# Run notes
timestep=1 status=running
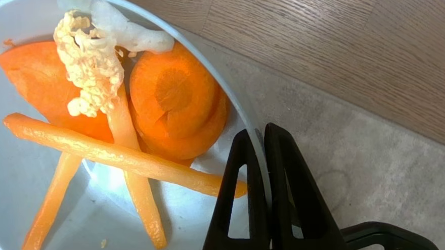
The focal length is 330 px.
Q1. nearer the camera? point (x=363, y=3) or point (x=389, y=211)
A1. point (x=363, y=3)

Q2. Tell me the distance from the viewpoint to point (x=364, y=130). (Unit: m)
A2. roughly 0.719 meters

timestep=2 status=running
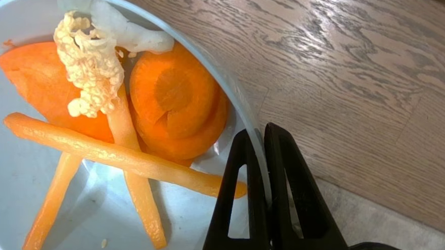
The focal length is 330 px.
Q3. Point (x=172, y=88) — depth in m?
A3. roughly 0.115 meters

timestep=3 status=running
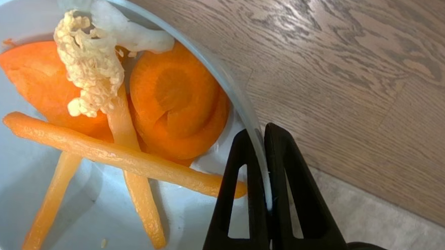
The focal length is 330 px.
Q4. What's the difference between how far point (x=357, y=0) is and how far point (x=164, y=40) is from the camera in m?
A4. roughly 0.543 meters

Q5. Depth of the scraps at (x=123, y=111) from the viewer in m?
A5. roughly 0.120 meters

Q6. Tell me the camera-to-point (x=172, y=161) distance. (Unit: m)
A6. roughly 0.125 meters

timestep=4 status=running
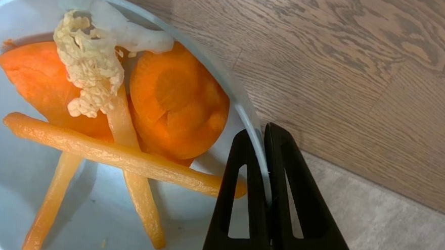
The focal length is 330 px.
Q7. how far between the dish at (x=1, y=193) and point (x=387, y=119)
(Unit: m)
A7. roughly 0.736 meters

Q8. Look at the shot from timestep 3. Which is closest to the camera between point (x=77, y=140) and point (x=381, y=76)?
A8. point (x=77, y=140)

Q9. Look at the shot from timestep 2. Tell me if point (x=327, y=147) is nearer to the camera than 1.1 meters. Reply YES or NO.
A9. YES

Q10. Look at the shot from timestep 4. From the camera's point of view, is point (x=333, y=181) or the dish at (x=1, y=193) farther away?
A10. point (x=333, y=181)

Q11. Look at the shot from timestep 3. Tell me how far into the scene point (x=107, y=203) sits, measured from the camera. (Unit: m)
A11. roughly 0.157 meters

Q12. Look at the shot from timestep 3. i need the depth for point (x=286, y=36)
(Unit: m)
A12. roughly 0.681 meters

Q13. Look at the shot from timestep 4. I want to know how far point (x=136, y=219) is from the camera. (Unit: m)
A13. roughly 0.154 meters

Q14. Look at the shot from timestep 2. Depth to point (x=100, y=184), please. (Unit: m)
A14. roughly 0.156 meters

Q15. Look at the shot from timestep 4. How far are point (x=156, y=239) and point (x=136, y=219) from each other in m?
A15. roughly 0.018 meters

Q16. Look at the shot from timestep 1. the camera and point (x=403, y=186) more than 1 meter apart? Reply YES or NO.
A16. NO

